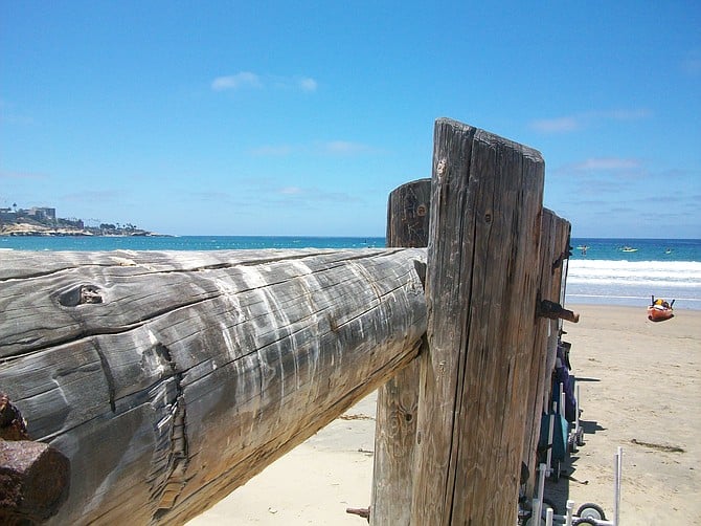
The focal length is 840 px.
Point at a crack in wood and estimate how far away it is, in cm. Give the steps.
Location: (167, 431)
Endpoints: (163, 345), (167, 510)
Size in pixels = sqrt((167 - 163)^2 + (510 - 345)^2) = 165 px
Actual size ≈ 17.2 cm
Distance = focal length * actual size / size in pixels = 840 * 17.2 / 165 = 87.6 cm
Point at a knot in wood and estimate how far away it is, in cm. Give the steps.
Location: (81, 296)
Endpoints: (59, 299), (100, 293)
Size in pixels = sqrt((100 - 59)^2 + (299 - 293)^2) = 41 px
Actual size ≈ 4.2 cm
Distance = focal length * actual size / size in pixels = 840 * 4.2 / 41 = 86.0 cm
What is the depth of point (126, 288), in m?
0.881
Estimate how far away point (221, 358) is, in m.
0.950
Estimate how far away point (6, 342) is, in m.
0.748
